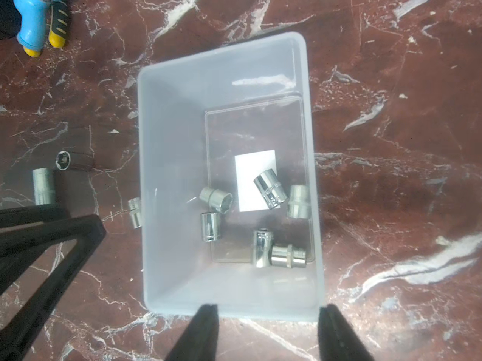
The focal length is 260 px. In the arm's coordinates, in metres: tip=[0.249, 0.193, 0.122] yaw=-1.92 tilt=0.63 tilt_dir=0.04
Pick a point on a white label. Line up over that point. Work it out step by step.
White label: at (256, 164)
Where the gripper would land: (301, 262)
Error right in the image ≈ -0.040 m
Error up in the image ≈ 0.069 m
Image right, in the arm's axes = (cos(yaw), sin(yaw)) = (cos(-1.92), sin(-1.92)) = (-0.342, -0.940)
Image up, in the arm's axes = (-sin(yaw), cos(yaw)) = (0.940, -0.342)
Move = error right × image right + error up × image up = -0.040 × (-0.342, -0.940) + 0.069 × (0.940, -0.342) = (0.079, 0.014) m
New position = tip + move = (0.249, 0.193) + (0.079, 0.014) = (0.328, 0.207) m
Distance to move = √(0.079² + 0.014²) = 0.080 m
Lined up before moving (within 0.02 m)? 0.080 ≥ 0.02, so no
